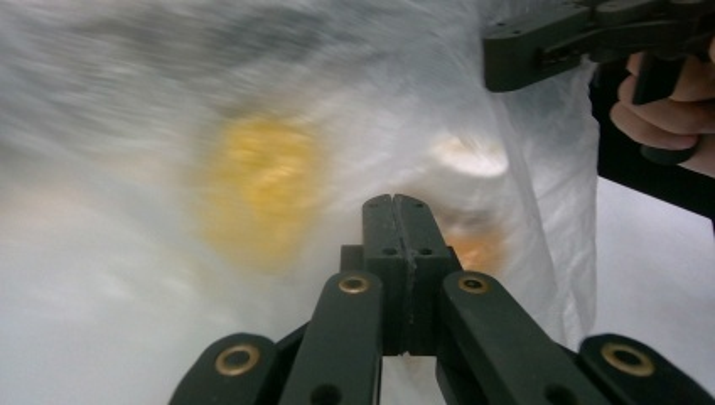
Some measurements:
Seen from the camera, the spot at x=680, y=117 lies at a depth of 18.0 cm.
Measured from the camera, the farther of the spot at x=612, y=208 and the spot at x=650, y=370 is the spot at x=612, y=208.
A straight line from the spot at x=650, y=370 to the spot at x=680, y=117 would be 18.8 cm long.
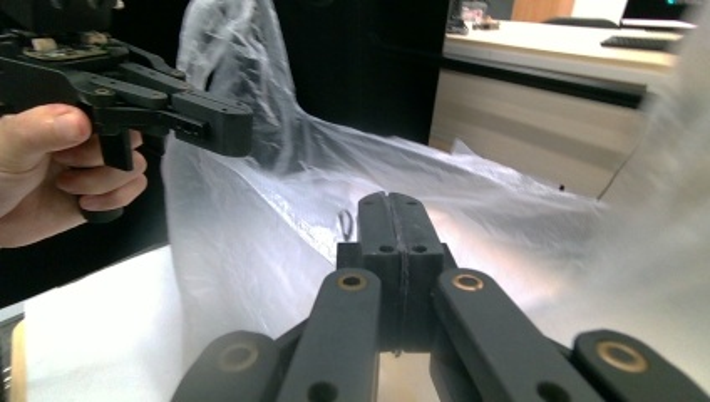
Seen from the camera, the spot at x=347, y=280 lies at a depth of 7.3 cm.
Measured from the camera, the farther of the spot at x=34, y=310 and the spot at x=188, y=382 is the spot at x=34, y=310.
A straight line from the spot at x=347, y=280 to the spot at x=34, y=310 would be 57.2 cm long.
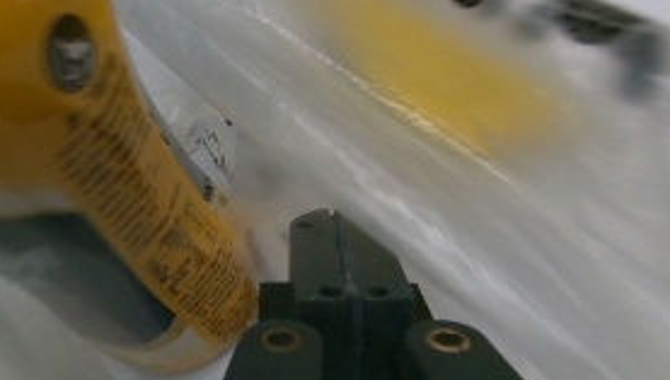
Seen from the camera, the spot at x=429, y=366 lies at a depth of 6.3 cm.
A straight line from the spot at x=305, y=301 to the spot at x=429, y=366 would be 2.3 cm long.
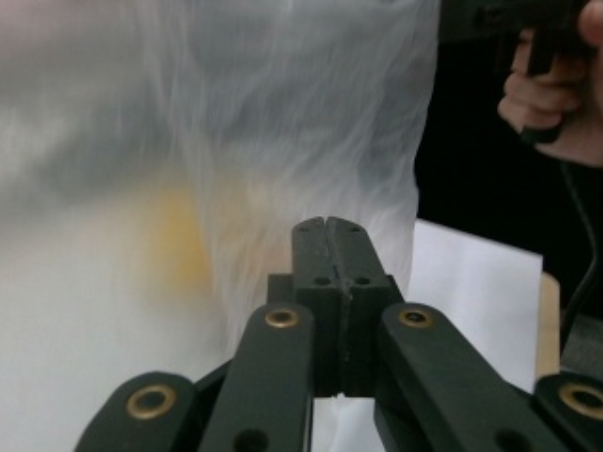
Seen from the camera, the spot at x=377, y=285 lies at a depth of 8.1 cm.
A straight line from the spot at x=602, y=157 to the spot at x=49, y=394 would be 47.2 cm long.
